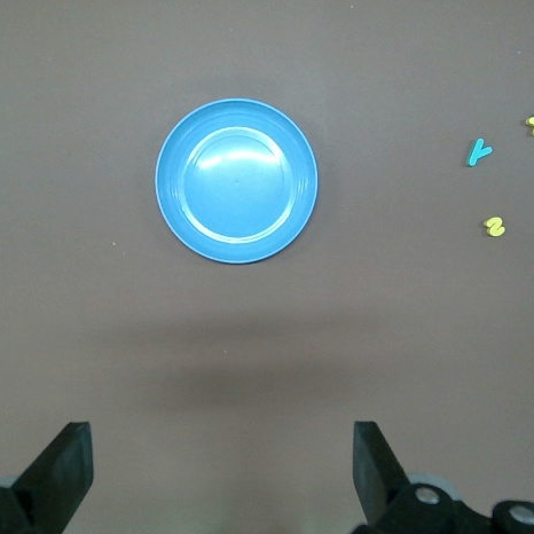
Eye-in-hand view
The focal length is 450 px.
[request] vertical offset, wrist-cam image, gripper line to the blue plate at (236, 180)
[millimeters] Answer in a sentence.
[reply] The tool-frame vertical offset from the gripper line to the blue plate at (236, 180) comes out to 132 millimeters up.
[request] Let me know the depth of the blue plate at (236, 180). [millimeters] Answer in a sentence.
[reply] The blue plate at (236, 180) lies at roughly 555 millimeters from the camera.
